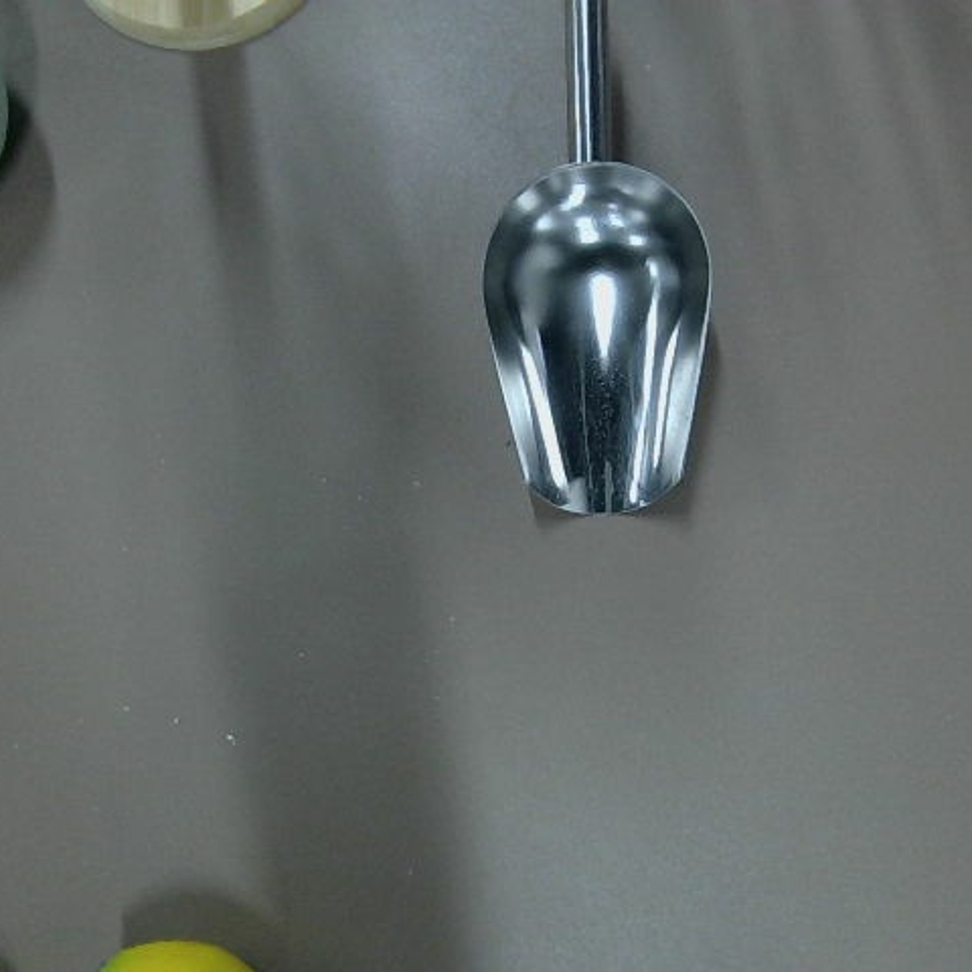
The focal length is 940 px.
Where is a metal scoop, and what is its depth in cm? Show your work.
Location: (598, 254)
Edge pixels: (487, 257), (707, 257)
Size in pixels = 707 − 487 = 220 px
True size ≈ 9.3 cm
Distance from the camera = focal length × true size ÷ size in pixels = 940 × 9.3 ÷ 220 = 39.7 cm
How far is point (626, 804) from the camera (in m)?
0.408
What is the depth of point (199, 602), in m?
0.432
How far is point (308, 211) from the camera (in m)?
0.448
